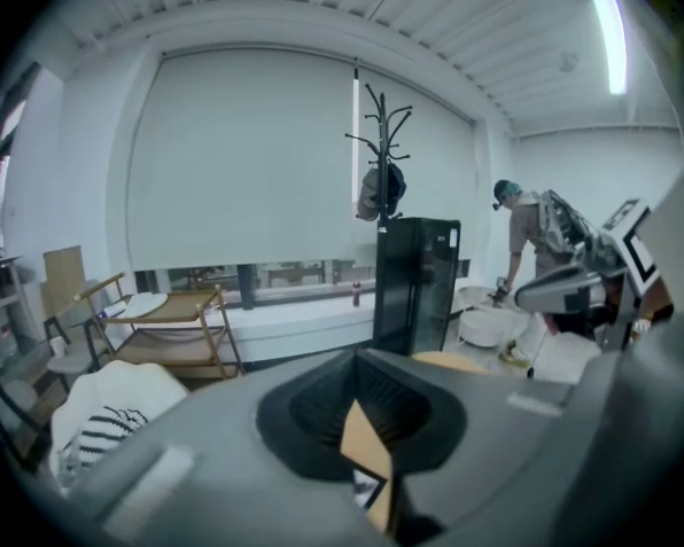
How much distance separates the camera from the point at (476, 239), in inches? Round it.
around 71 in
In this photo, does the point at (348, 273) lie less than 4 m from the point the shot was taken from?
yes
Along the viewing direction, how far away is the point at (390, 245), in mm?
around 1017 mm
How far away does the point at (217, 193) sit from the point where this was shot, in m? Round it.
around 0.90 m
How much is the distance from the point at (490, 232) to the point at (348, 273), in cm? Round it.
around 179 cm
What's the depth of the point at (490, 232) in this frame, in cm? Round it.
around 164 cm
